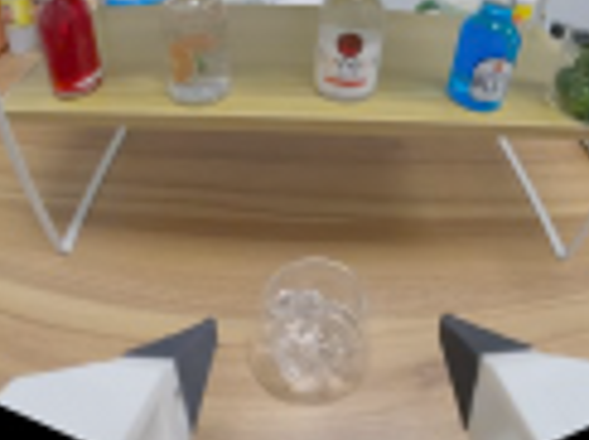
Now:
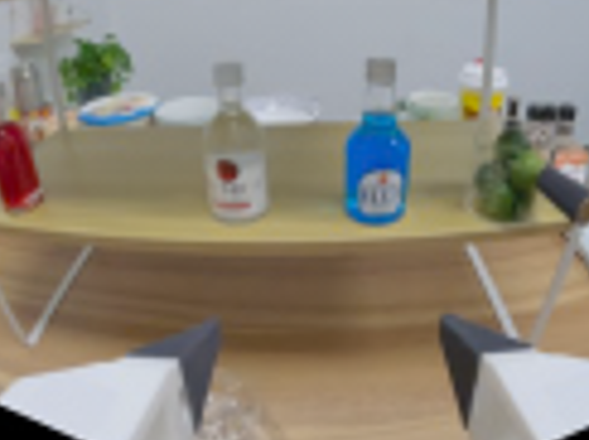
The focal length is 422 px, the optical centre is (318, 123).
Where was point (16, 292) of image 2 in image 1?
[45, 193]
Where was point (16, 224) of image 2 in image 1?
[69, 110]
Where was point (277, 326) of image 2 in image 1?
[336, 215]
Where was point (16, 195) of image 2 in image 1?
[72, 77]
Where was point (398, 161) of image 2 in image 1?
[509, 52]
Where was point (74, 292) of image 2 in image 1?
[110, 186]
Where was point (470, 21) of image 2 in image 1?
out of view
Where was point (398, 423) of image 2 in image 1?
[463, 314]
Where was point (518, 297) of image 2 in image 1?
[554, 201]
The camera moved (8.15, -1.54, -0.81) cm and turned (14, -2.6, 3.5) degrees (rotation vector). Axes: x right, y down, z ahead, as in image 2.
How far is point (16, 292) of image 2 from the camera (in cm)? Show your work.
In image 1: (45, 193)
Lens distortion: too large to triangulate
Depth by eye ≈ 37.1 cm
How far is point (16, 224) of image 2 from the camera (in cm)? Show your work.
In image 1: (69, 110)
Lens distortion: too large to triangulate
Depth by eye ≈ 24.7 cm
